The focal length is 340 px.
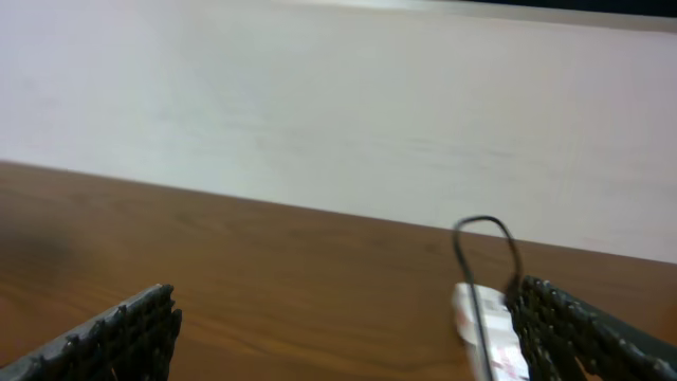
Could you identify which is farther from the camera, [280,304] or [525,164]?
[525,164]

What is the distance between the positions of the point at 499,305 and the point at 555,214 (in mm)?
344

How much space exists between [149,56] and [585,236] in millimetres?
833

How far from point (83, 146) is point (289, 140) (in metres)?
0.426

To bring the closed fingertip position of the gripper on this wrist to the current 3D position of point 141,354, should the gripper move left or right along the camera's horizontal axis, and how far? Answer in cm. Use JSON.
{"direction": "left", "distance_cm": 4.6}

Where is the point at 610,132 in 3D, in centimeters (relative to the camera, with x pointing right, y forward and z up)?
(43.9, 54.1, 8.9)

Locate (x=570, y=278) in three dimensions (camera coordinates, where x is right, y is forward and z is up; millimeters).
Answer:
(344, 497, -132)

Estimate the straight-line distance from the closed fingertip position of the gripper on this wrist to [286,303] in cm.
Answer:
32.5

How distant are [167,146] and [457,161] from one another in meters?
0.535

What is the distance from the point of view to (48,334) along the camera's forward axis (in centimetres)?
32.9

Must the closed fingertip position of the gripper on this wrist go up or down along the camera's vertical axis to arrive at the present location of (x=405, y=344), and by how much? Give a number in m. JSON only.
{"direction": "down", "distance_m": 0.127}

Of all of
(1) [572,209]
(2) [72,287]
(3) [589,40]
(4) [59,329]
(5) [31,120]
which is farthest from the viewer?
(5) [31,120]

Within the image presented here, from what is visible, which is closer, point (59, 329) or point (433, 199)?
point (59, 329)

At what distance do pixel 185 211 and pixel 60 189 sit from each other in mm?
259

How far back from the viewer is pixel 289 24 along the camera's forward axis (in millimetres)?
554

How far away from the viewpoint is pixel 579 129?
1.794 feet

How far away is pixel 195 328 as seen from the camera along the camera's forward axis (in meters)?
0.352

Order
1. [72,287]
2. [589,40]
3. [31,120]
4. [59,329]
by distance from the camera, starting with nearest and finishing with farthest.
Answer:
[59,329]
[72,287]
[589,40]
[31,120]

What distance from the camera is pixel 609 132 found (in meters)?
0.541

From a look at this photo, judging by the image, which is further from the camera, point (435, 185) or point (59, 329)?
point (435, 185)

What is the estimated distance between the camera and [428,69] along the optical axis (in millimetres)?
550

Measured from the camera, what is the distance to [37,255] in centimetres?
44.5

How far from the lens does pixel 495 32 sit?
1.703 ft

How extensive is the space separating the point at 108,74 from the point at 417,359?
2.245 feet

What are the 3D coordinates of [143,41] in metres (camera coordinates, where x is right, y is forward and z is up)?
(-0.334, 0.592, 0.256)

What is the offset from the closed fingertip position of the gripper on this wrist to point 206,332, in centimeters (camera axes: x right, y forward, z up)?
(-13.1, 25.4, -11.2)

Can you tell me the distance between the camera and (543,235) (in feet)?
2.017
